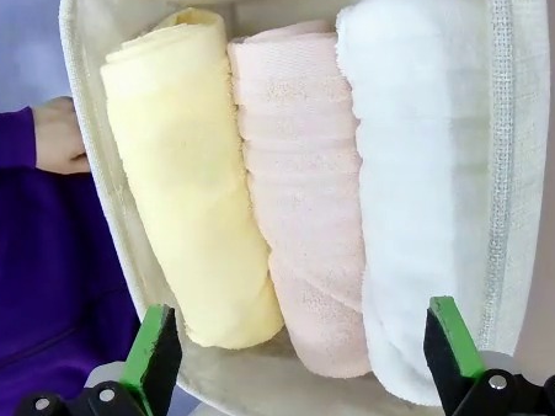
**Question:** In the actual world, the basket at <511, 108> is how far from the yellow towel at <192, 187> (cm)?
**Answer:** 17.2 cm

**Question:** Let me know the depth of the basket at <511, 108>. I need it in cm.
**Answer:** 11.4 cm

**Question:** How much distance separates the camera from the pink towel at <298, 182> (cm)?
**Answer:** 22.9 cm

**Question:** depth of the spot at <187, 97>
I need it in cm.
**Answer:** 22.2 cm

